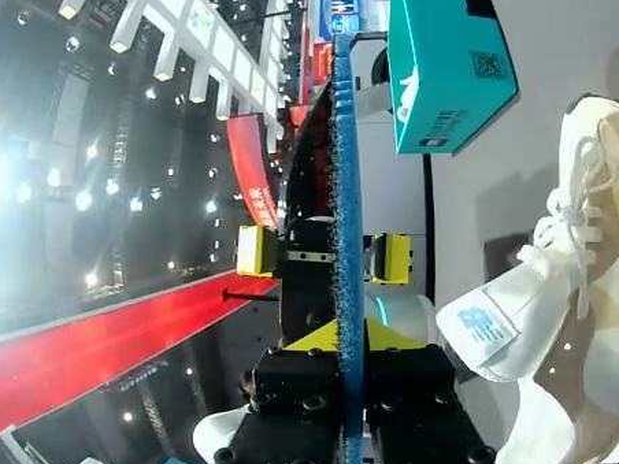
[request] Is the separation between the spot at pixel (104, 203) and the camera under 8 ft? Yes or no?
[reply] No.
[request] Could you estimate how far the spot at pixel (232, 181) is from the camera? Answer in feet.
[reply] Approx. 23.9 ft.
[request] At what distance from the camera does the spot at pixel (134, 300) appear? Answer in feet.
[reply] Approx. 15.2 ft.
